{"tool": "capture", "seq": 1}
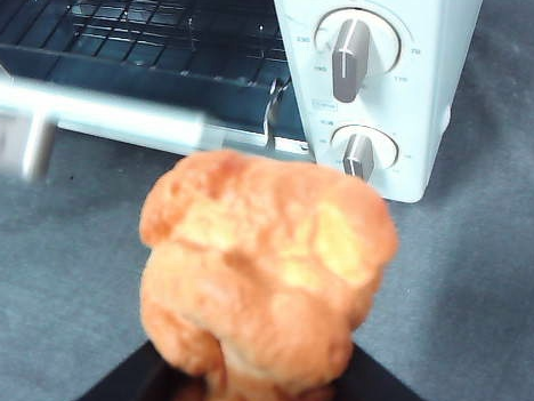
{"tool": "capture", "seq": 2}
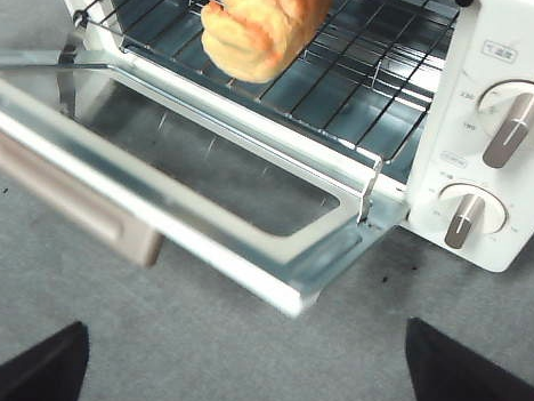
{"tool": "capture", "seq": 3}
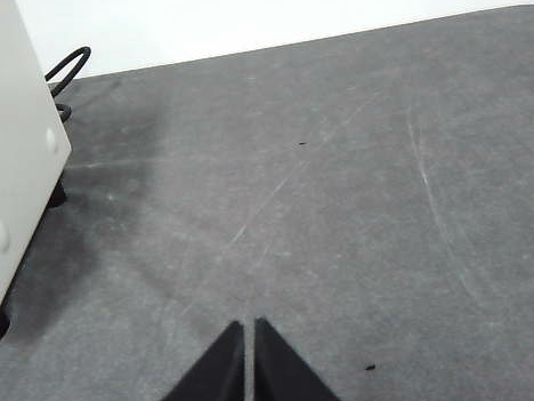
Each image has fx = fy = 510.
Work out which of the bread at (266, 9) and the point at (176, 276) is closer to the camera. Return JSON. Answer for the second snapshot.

{"answer": "bread at (266, 9)"}

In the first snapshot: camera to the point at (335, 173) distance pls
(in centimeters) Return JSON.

{"answer_cm": 10.3}

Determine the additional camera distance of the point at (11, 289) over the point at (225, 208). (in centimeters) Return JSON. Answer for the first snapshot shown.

{"answer_cm": 28.4}

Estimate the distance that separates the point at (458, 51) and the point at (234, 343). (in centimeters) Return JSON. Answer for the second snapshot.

{"answer_cm": 21.9}

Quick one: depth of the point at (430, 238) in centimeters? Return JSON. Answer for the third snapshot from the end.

{"answer_cm": 33.6}

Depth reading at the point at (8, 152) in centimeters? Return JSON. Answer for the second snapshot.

{"answer_cm": 28.8}

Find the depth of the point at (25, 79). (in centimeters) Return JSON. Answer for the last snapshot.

{"answer_cm": 34.7}

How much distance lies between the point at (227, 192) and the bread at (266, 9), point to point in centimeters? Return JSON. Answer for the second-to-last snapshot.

{"answer_cm": 14.4}

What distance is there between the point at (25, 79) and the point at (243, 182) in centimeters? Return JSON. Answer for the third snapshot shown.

{"answer_cm": 17.2}

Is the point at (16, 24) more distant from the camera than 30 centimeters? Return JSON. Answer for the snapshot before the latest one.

{"answer": true}

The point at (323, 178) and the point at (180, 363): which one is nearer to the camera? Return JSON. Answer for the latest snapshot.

{"answer": "point at (180, 363)"}

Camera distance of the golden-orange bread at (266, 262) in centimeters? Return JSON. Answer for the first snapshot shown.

{"answer_cm": 9.3}

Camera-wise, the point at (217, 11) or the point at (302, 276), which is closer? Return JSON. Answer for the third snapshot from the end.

{"answer": "point at (302, 276)"}

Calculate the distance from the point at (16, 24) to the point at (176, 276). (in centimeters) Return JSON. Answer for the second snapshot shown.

{"answer_cm": 34.7}

